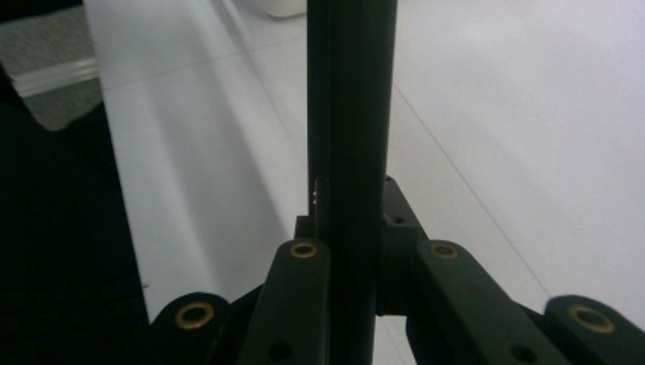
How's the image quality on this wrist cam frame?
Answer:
It's a bit soft and low in contrast, with the dark parts losing most of their detail.
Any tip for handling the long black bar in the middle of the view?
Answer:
Grip it squarely along its straight sides and keep clear of the jointed black links next to it.
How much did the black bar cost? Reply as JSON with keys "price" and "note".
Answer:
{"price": null, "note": "can't tell the price from a photo"}
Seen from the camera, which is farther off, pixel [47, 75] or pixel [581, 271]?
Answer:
Pixel [47, 75]
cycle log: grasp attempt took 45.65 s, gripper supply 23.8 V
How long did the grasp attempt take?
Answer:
The grasp attempt took 45.65 s.
